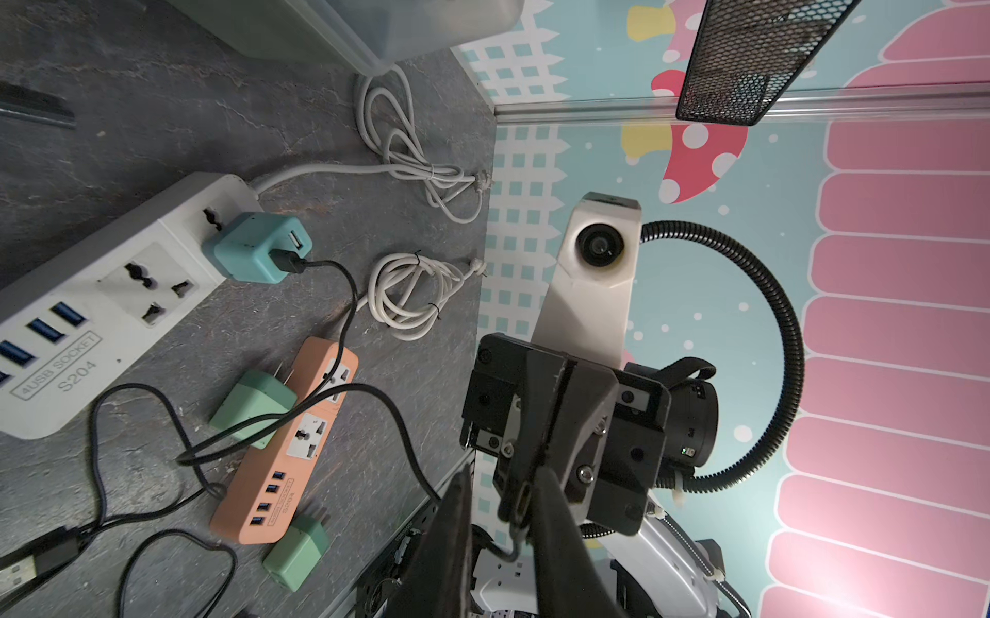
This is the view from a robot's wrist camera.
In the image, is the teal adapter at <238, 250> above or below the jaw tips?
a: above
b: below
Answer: a
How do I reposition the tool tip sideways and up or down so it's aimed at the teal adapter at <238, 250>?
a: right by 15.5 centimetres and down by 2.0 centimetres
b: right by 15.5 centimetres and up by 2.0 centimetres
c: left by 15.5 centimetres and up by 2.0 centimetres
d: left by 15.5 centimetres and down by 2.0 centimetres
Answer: c
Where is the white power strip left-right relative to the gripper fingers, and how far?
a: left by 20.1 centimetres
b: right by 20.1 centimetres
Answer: a
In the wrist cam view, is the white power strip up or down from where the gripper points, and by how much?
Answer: Up by 0.9 centimetres
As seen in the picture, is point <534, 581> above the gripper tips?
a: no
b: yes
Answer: a
